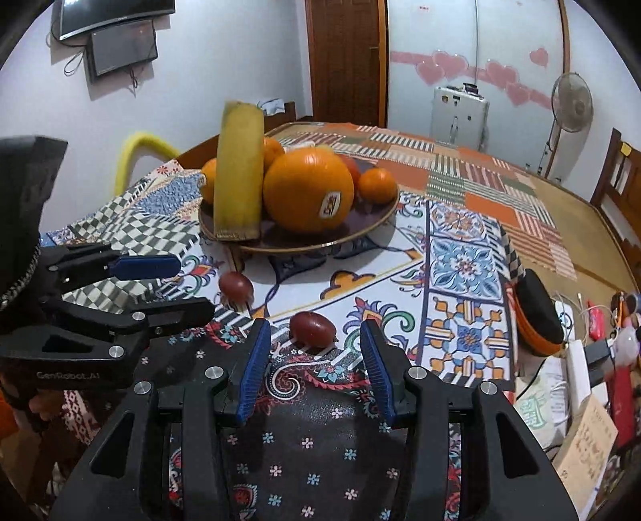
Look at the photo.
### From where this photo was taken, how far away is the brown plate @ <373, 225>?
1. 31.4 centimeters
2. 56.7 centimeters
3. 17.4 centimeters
3

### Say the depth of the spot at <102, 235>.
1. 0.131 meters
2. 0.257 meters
2

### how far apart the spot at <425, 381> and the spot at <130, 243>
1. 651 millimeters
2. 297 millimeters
2

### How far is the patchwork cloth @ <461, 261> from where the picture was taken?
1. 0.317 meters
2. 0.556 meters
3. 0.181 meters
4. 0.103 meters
3

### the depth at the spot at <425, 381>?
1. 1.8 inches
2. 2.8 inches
2

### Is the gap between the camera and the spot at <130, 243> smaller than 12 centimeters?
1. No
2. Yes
1

